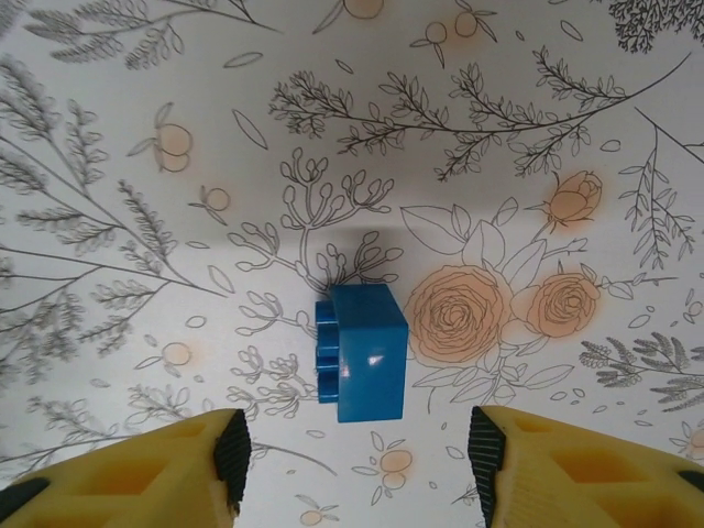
Prompt: Robot, how far are your fingertips from the blue brick (millimeters)?
Response: Distance is 26 mm.

